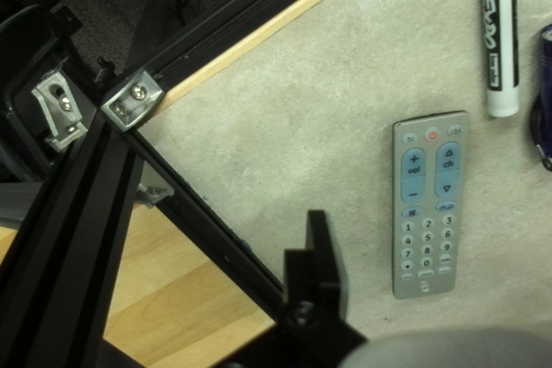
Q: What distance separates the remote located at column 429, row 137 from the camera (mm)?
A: The remote located at column 429, row 137 sits about 308 mm away.
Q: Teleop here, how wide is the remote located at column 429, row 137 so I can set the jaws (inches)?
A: About 1.9 in.
